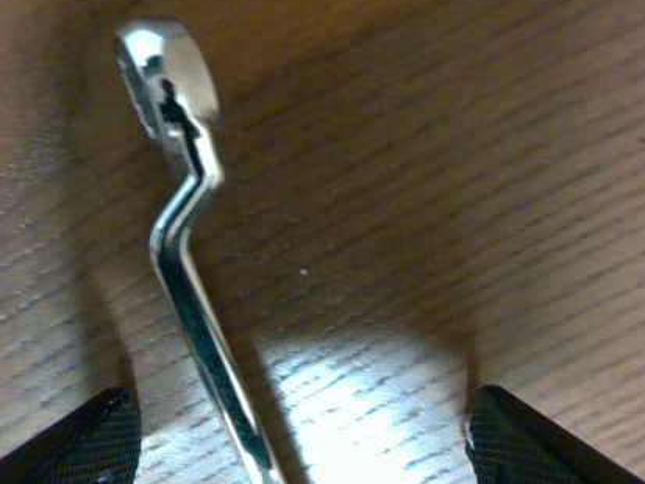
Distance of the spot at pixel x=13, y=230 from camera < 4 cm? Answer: no
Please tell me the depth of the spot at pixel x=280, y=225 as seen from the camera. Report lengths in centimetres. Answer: approximately 8.5 cm
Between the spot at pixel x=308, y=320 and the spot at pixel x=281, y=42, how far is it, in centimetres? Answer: approximately 4.7 cm
